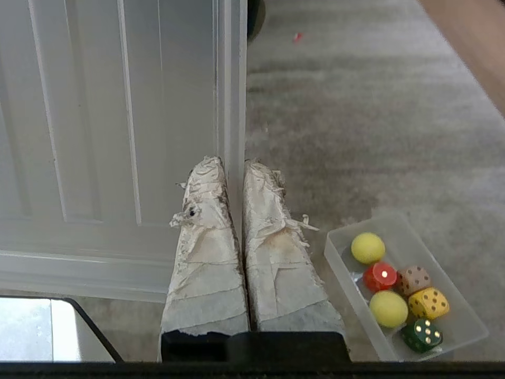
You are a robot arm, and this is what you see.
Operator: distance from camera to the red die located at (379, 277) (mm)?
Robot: Around 666 millimetres.
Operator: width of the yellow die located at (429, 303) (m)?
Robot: Around 0.067 metres.
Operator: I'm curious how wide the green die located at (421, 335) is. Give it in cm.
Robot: Around 6.1 centimetres.
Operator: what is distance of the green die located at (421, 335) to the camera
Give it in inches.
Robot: Around 24.0 inches.
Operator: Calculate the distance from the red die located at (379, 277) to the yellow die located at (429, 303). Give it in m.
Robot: Around 0.094 metres.
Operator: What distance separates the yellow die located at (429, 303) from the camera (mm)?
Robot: Around 633 millimetres.
